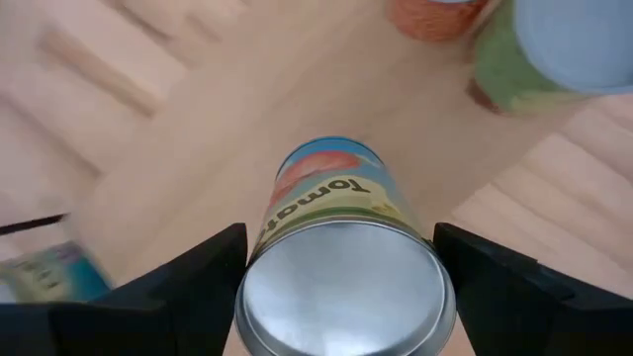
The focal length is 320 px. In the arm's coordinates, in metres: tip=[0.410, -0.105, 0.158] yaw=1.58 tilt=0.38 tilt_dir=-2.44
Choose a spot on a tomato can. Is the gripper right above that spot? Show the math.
Tomato can: pixel (341, 258)
Going straight down, the gripper lands at: (345, 233)
Offset right in the image ≈ 0.003 m
Offset up in the image ≈ -0.002 m
Image right, in the arm's axes = (cos(yaw), sin(yaw)) = (cos(1.58), sin(1.58)) = (-0.009, 1.000)
Image up, in the arm's axes = (-sin(yaw), cos(yaw)) = (-1.000, -0.009)
Move = offset right * image right + offset up * image up = 0.003 * (-0.009, 1.000) + (-0.002) * (-1.000, -0.009) = (0.002, 0.003) m
Target = tip + move = (0.410, -0.105) + (0.002, 0.003) = (0.412, -0.102) m
Length of the move = sqrt(0.002^2 + 0.003^2) = 0.004 m
Lined up (within 0.02 m)? 0.004 < 0.02, so yes
